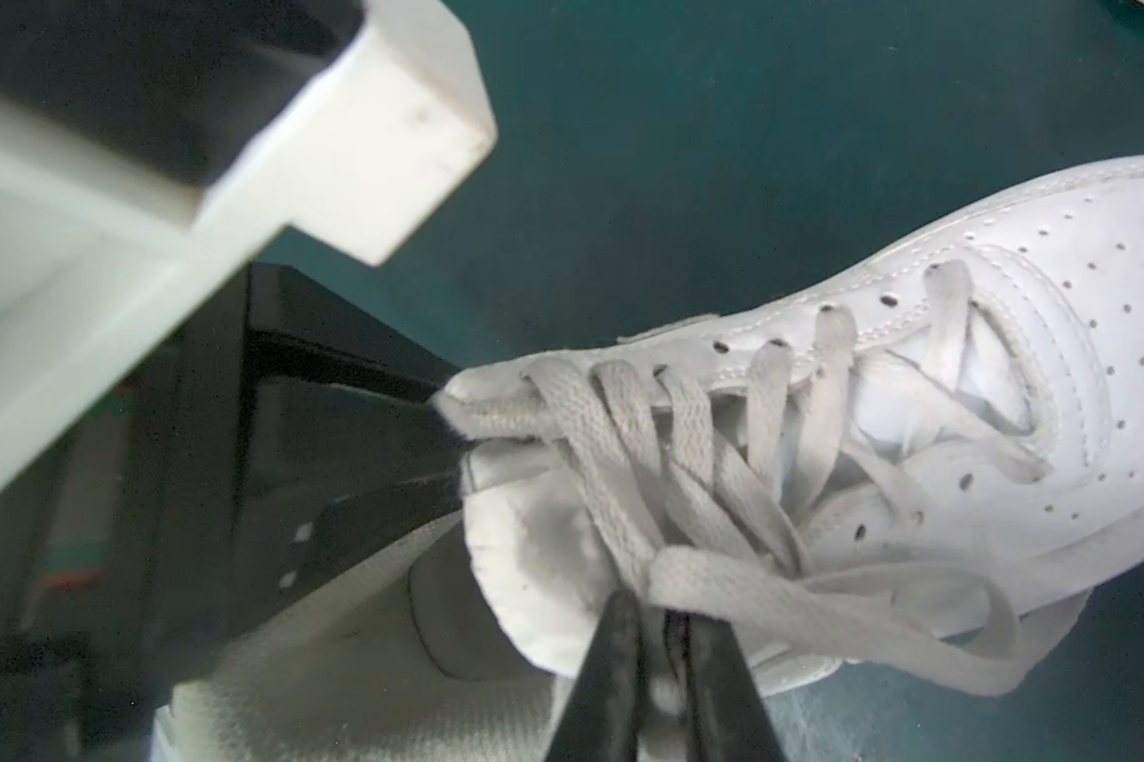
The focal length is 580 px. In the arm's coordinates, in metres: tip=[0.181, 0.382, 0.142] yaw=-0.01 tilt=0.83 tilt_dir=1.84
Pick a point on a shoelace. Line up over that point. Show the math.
Shoelace: at (722, 559)
Going straight down, the gripper lands at: (673, 633)
Error right in the picture ~ 0.010 m
Error up in the picture ~ 0.011 m
Picture right, in the arm's axes = (cos(yaw), sin(yaw)) = (cos(-0.01), sin(-0.01)) = (1.000, -0.010)
Picture up, in the arm's axes = (-sin(yaw), cos(yaw)) = (0.010, 1.000)
Move = error right * picture right + error up * picture up = 0.010 * (1.000, -0.010) + 0.011 * (0.010, 1.000) = (0.010, 0.011) m
New position = tip + move = (0.181, 0.382) + (0.010, 0.011) = (0.191, 0.393) m
Length of the move = sqrt(0.010**2 + 0.011**2) = 0.015 m
Lined up already (within 0.02 m)? 0.015 < 0.02, so yes
